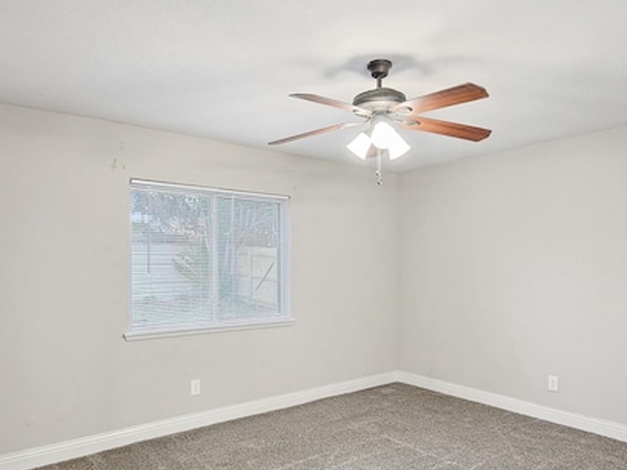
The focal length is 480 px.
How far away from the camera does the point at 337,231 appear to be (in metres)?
4.82

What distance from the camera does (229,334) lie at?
4.04 m

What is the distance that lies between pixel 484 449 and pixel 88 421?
282 centimetres

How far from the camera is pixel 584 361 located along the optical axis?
12.3ft

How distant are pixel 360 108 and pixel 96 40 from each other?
1271 millimetres

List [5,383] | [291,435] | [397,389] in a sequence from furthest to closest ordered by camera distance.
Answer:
[397,389] → [291,435] → [5,383]

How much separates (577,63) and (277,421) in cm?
326

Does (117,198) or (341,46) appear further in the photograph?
(117,198)

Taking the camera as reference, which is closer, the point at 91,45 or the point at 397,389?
the point at 91,45

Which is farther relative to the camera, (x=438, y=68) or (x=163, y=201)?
(x=163, y=201)

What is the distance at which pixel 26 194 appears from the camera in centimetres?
318

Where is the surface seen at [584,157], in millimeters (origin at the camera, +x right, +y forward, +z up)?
(2160, 3833, 608)

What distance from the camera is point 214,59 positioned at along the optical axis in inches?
97.5

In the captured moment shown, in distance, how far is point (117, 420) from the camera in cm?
343

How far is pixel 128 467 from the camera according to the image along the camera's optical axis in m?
3.04

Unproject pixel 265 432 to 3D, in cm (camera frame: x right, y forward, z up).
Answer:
(-38, 366, -156)

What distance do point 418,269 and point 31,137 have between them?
367cm

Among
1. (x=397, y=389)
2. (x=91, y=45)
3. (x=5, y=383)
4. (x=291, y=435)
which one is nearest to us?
(x=91, y=45)

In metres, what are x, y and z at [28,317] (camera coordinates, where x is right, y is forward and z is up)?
(-1.87, 3.13, -0.55)

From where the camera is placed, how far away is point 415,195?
5187 mm

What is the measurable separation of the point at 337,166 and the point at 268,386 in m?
2.24

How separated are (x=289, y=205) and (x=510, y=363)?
8.15 ft

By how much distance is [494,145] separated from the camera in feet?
13.8
